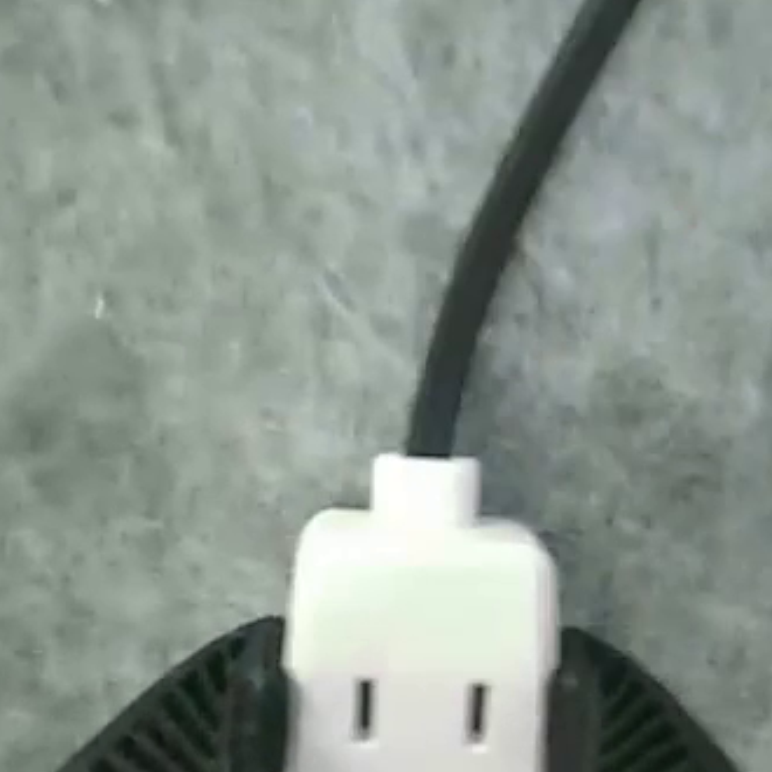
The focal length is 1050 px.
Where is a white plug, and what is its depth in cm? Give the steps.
Pixel: (422, 637)
Edges: (293, 709), (543, 721)
Size in pixels = √((543 - 293)² + (721 - 709)²) = 250 px
Physical size ≈ 2.7 cm
Depth = focal length × physical size / size in pixels = 1050 × 2.7 / 250 = 11.3 cm
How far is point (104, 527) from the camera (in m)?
0.13
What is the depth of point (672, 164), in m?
0.12
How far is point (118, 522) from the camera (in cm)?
13.0
